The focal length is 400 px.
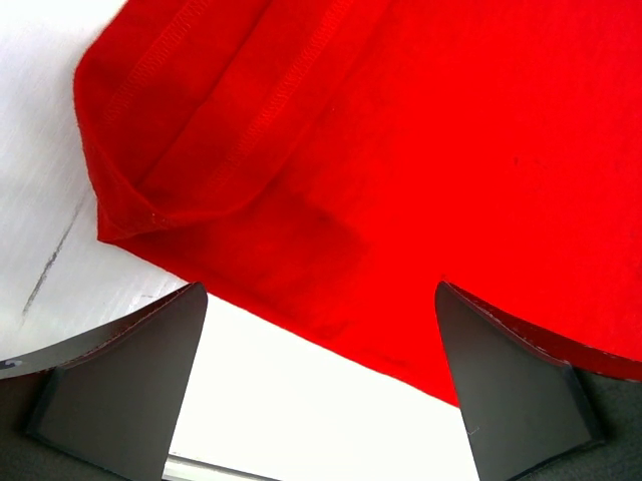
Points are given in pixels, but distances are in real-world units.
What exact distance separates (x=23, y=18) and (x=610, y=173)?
30.2cm

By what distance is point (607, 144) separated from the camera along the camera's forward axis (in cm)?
23.5

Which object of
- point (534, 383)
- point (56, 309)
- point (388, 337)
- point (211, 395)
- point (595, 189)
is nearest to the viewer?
point (534, 383)

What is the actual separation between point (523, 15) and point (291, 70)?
0.127m

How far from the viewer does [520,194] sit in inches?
8.74

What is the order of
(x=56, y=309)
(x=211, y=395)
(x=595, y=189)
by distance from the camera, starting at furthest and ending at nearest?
(x=595, y=189)
(x=211, y=395)
(x=56, y=309)

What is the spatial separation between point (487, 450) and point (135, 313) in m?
0.103

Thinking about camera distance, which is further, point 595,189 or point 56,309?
point 595,189

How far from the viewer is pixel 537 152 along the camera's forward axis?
0.719 feet

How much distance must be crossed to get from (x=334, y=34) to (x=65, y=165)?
0.117 m

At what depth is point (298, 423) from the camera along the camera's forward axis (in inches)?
8.11

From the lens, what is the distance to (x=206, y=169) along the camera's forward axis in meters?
0.158

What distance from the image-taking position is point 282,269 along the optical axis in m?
0.183

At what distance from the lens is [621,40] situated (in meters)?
0.220

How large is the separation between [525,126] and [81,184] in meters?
0.215

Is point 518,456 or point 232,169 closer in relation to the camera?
point 518,456

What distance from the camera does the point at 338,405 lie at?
0.212 m

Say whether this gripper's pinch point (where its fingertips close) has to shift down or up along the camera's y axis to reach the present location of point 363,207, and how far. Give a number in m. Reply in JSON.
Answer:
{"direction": "up", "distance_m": 0.036}

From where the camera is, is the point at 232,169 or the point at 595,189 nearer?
the point at 232,169

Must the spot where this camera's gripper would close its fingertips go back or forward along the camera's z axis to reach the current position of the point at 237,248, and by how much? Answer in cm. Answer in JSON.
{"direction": "forward", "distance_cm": 2.4}

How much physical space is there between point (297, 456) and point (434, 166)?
0.555ft

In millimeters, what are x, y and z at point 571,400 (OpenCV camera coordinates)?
(44, 27, 68)

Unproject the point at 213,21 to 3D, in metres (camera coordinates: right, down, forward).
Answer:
(-0.042, -0.085, 0.147)

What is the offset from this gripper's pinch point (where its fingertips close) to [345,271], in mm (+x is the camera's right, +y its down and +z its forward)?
(13, -5, 46)

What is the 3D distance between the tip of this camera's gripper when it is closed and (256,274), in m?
0.042

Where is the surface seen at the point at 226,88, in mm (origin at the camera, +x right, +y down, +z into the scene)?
(-38, -62, 154)

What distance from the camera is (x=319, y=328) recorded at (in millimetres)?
198
